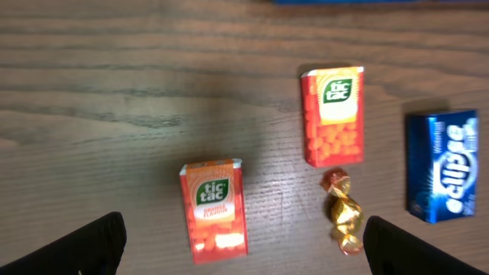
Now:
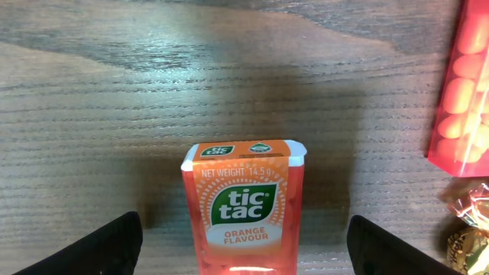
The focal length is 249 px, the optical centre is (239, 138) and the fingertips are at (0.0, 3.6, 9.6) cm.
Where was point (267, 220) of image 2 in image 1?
[226, 200]
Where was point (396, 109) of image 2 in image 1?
[286, 138]
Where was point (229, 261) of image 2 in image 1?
[208, 228]
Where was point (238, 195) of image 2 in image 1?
[209, 186]
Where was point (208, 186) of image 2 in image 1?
[194, 182]
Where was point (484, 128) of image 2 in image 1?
[325, 144]
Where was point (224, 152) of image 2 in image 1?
[201, 165]
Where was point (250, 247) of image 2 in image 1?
[218, 217]
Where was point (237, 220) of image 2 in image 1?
[210, 201]
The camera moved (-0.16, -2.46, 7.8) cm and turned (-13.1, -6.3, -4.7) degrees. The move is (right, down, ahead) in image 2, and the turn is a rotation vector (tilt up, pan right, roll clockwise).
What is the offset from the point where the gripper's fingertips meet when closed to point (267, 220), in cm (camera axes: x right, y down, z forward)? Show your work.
Match in image 1: (226, 200)
Lens distortion: small
Corrected for the turn = (226, 200) rotated by (13.1, 6.3, 4.7) degrees = (251, 142)
Parallax in y = 142 - 220 = -78 px
Pixels from centre = 142 - 138 = 4 px
Depth = (focal length · move down - pixels from centre · move ahead) / parallax = (249 · (-2.46) - 4 · 7.8) / (-78) = (-612.54 - 31.2) / (-78) = -643.74 / (-78) = 8.3 cm
Right of the camera = (x - centre x) · depth / focal length = (267 - 239) · 8.3 / 249 = 0.9 cm
Down from the camera = (y - centre y) · depth / focal length = (220 - 138) · 8.3 / 249 = 2.7 cm
From the fingertips = (right, down, depth) - fingertips = (0.9, 2.7, 8.3) - (0.0, 3.6, 9.6) = (0.9, -0.9, -1.3) cm
Would closing now pinch that exact spot? maybe
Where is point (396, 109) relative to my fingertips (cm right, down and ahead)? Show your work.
Match in image 1: (286, 138)
Lens distortion: small
Corrected for the turn = (286, 138) rotated by (13.1, 6.3, 4.7) degrees = (319, 85)
Parallax in x = 319 - 396 = -77 px
Pixels from centre = 319 - 239 = 80 px
Depth = (focal length · move right - pixels from centre · move ahead) / parallax = (249 · (-0.16) - 80 · 7.8) / (-77) = (-39.84 - 624) / (-77) = -663.84 / (-77) = 8.6 cm
Right of the camera = (x - centre x) · depth / focal length = (396 - 239) · 8.6 / 249 = 5.4 cm
Down from the camera = (y - centre y) · depth / focal length = (109 - 138) · 8.6 / 249 = -1.0 cm
From the fingertips = (right, down, depth) - fingertips = (5.4, -1.0, 8.6) - (0.0, 3.6, 9.6) = (5.4, -4.6, -1.0) cm
Would closing now pinch that exact spot? no
